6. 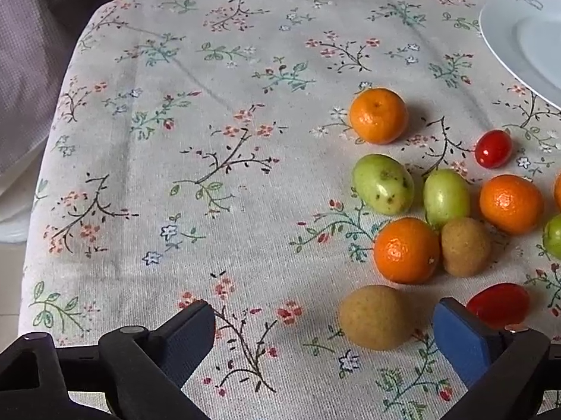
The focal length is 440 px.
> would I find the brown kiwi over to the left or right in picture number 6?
right
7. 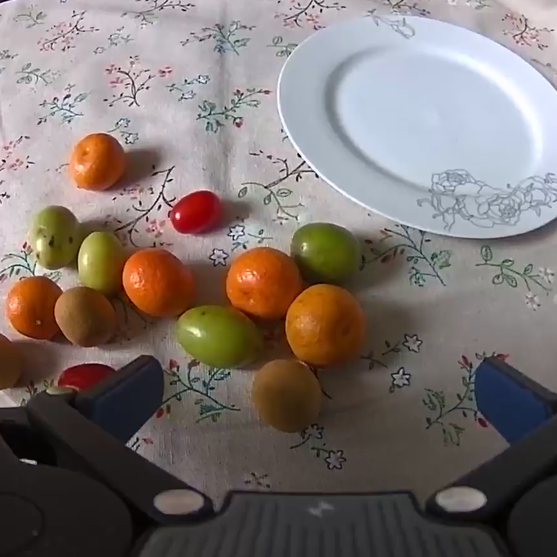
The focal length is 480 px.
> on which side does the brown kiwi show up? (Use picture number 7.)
left
